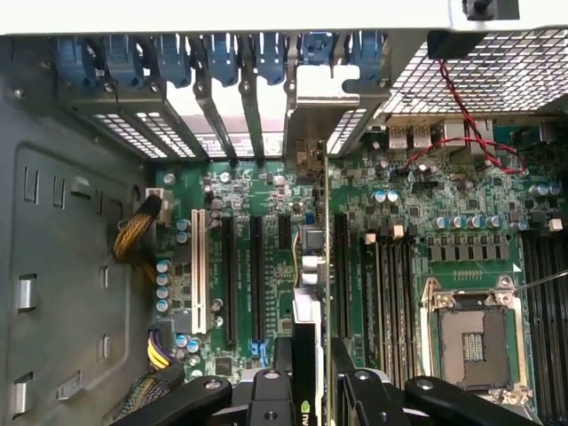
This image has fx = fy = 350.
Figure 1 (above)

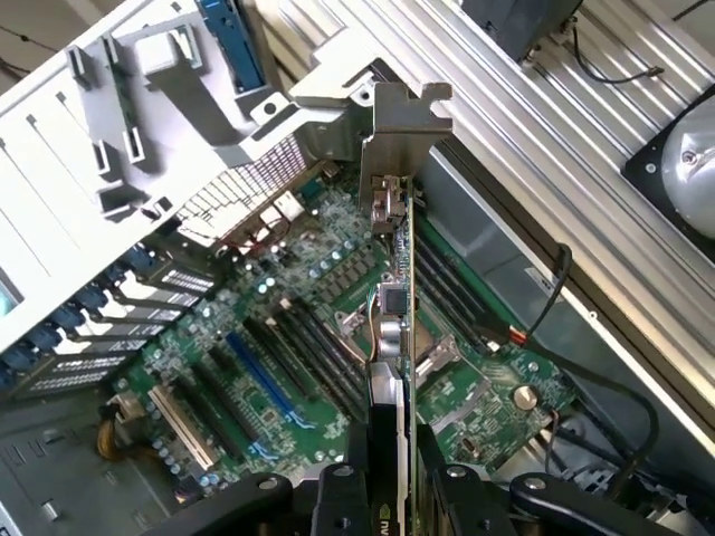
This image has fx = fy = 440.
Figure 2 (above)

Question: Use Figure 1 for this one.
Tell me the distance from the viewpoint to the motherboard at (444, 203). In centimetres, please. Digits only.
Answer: 26.4

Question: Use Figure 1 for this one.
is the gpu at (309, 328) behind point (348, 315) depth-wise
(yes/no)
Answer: no

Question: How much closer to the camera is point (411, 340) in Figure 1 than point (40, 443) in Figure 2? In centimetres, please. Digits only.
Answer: 5.2

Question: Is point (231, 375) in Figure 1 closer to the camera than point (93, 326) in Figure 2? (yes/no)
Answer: yes

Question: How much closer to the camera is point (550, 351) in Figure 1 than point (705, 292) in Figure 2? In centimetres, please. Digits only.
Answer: 16.4

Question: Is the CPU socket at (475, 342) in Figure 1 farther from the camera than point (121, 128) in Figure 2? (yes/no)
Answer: no

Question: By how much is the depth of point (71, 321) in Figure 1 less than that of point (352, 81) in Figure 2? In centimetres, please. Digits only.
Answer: 11.0

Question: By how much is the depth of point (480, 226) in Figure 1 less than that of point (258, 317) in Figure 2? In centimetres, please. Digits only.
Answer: 14.3

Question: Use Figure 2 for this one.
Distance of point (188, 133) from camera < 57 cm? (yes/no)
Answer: yes

